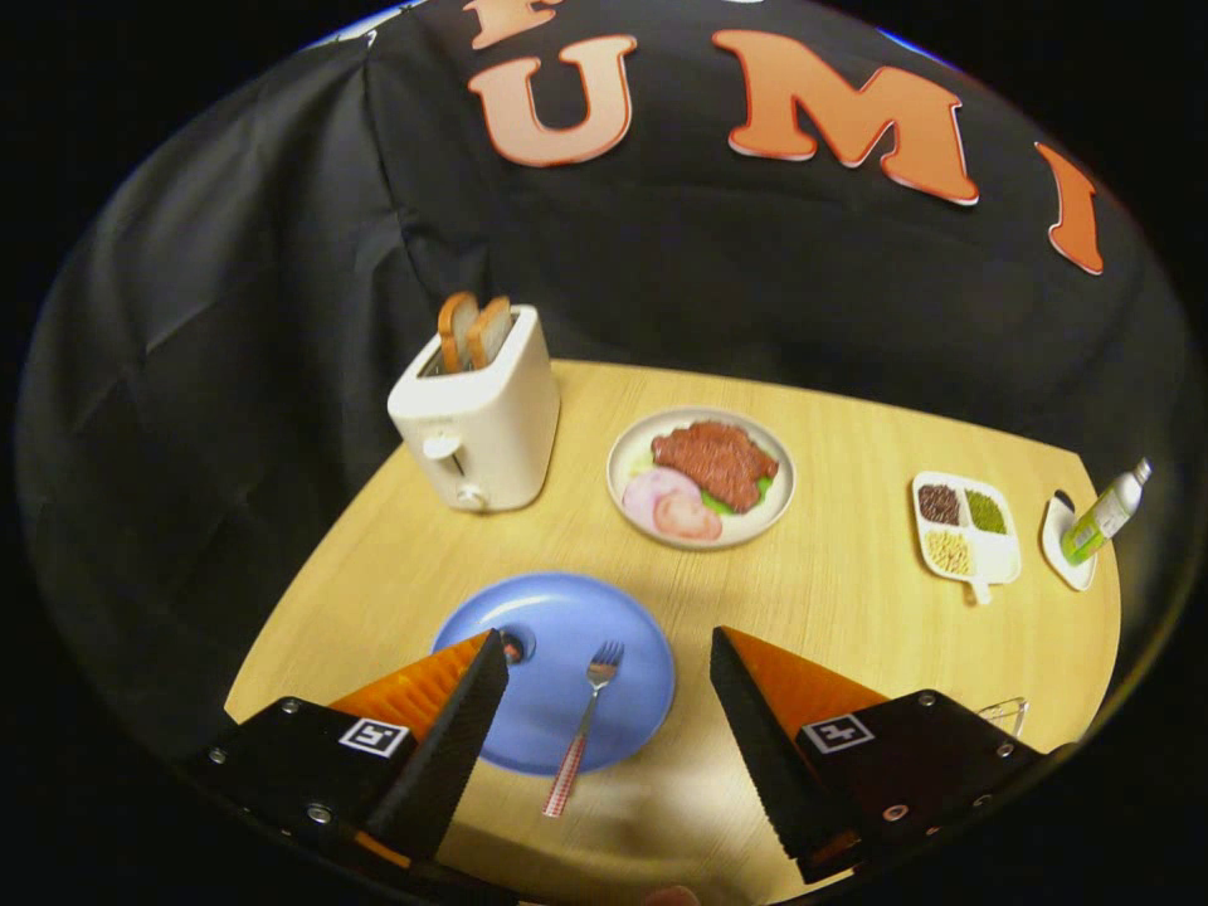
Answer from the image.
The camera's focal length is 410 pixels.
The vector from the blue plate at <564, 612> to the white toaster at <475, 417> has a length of eight inches.
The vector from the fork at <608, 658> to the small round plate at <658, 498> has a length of seven inches.
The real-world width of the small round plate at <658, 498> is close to eight inches.
